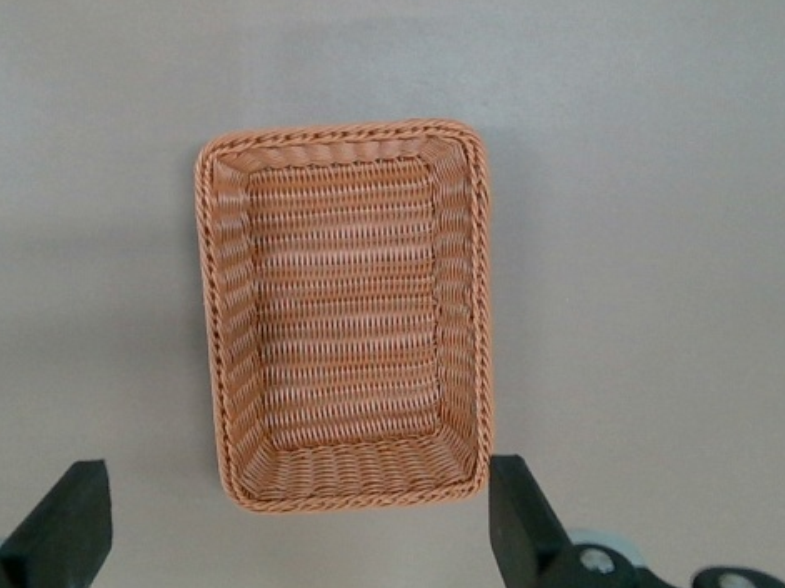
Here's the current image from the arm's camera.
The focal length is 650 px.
Quick one: fingertip distance to the yellow-orange woven tray at column 344, row 232? Give it in cm.
Answer:
about 44.1 cm
